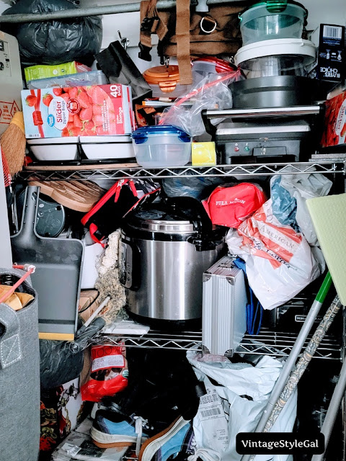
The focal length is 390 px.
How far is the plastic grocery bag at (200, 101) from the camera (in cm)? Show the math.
Edge pixels: (178, 128), (239, 70)
Actual size ~ 29.4 cm
Size in pixels = sqrt((239 - 178)**2 + (128 - 70)**2) = 84 px
Distance = focal length * actual size / size in pixels = 390 * 29.4 / 84 = 136.5 cm
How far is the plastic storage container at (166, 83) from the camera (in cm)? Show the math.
Edge pixels: (148, 85), (189, 85)
Actual size ~ 15.4 cm
Size in pixels = 189 - 148 = 41 px
Distance = focal length * actual size / size in pixels = 390 * 15.4 / 41 = 146.5 cm
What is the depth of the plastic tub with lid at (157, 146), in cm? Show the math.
Edge pixels: (132, 146), (191, 146)
Actual size ~ 19.6 cm
Size in pixels = 191 - 132 = 59 px
Distance = focal length * actual size / size in pixels = 390 * 19.6 / 59 = 129.6 cm
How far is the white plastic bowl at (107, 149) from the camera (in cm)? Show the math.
Edge pixels: (81, 148), (132, 146)
Actual size ~ 18.1 cm
Size in pixels = sqrt((132 - 81)**2 + (148 - 146)**2) = 51 px
Distance = focal length * actual size / size in pixels = 390 * 18.1 / 51 = 138.4 cm
